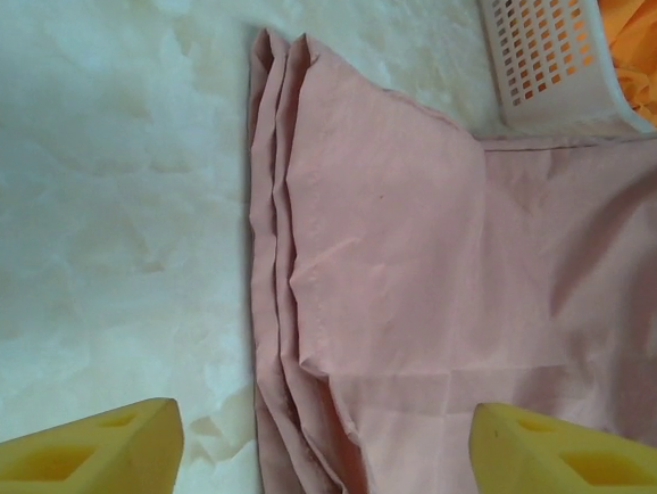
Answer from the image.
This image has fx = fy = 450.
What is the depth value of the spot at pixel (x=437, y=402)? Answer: 28.9 cm.
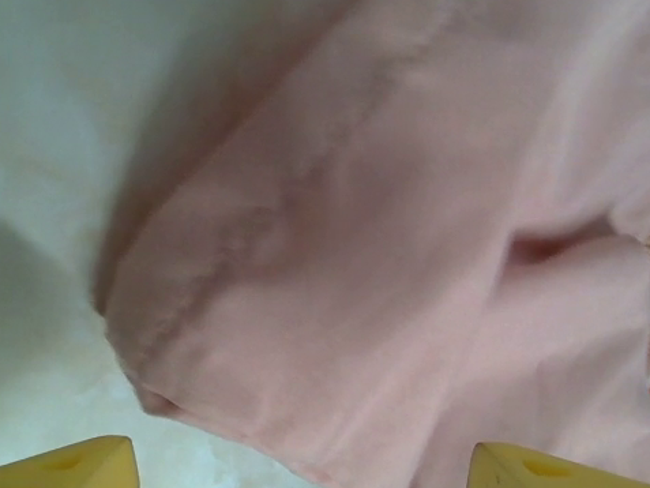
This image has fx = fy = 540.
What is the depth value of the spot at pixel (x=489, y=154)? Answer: 13.0 cm.
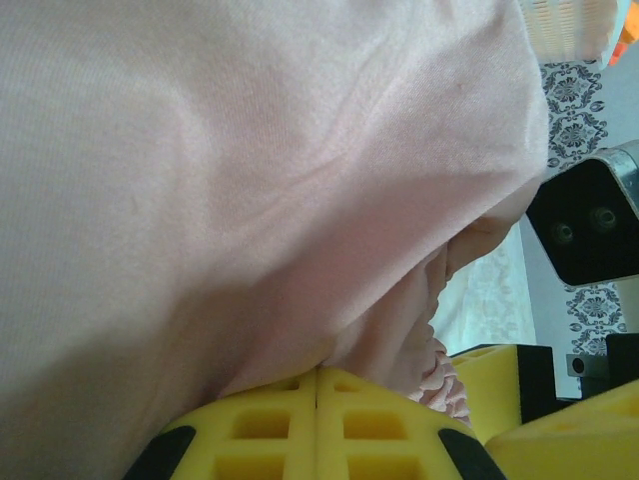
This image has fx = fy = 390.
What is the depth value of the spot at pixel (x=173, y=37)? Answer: 6.2 cm.
